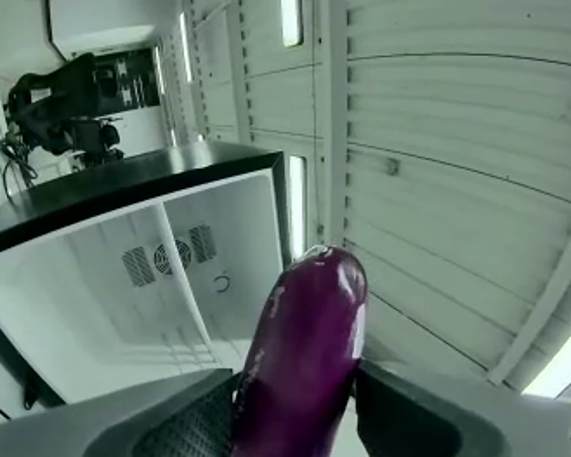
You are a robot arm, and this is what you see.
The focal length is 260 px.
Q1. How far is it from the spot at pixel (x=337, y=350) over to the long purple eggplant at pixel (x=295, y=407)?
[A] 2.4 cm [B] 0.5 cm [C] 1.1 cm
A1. A

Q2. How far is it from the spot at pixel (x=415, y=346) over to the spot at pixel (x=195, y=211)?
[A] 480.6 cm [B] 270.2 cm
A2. B

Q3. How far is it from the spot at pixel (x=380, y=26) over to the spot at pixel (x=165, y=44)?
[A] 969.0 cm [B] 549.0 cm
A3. B

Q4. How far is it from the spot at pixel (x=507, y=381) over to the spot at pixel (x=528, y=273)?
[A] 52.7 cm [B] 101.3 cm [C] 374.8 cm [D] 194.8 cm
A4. B

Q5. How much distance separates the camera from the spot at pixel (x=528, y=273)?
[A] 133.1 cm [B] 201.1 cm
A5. A

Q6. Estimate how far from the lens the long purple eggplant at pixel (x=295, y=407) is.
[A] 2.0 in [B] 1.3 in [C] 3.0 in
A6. C

